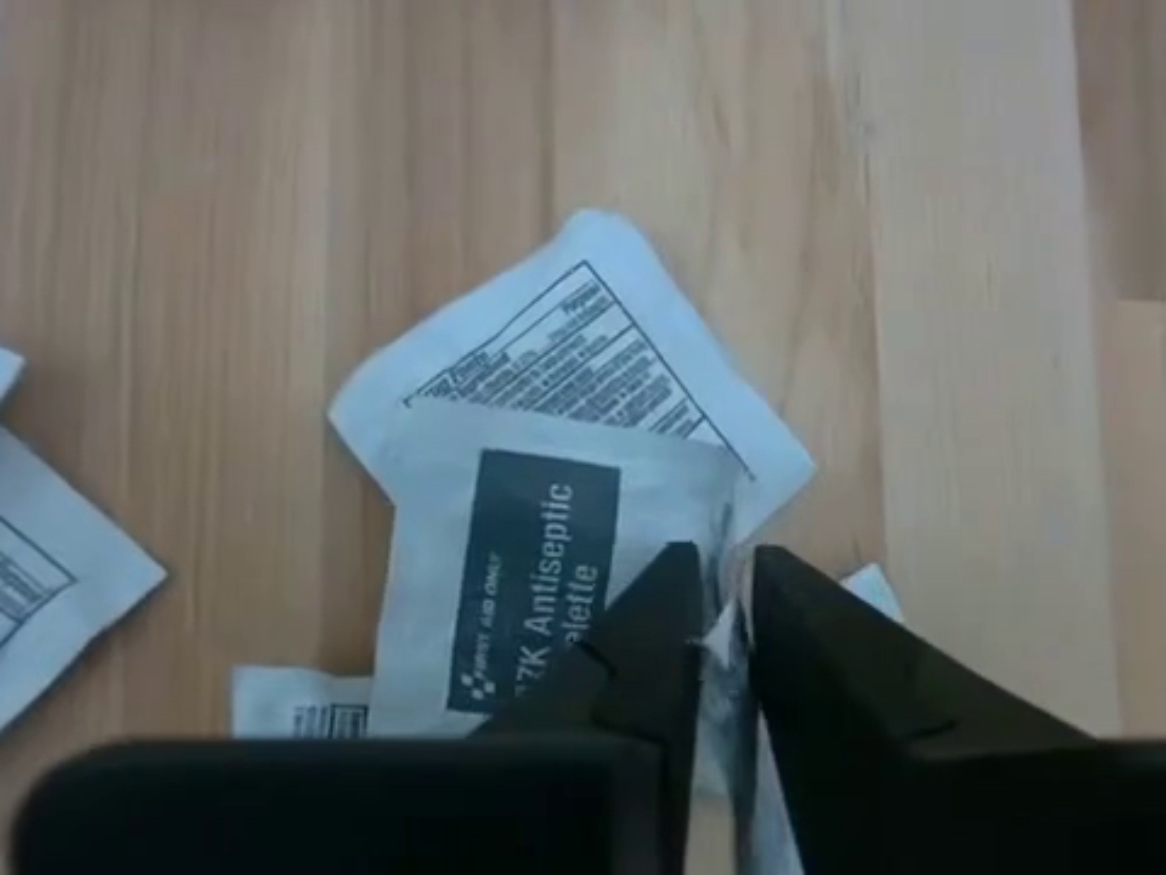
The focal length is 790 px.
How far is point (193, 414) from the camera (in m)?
0.108
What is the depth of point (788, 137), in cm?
13.2
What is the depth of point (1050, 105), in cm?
14.5
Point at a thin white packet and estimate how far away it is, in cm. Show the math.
Position in the image: (292, 703)
Edge pixels: (231, 702), (368, 702)
Size in pixels = 368 - 231 = 137 px
Physical size ≈ 1.8 cm
Distance from the camera = focal length · physical size / size in pixels = 790 · 1.8 / 137 = 10.4 cm
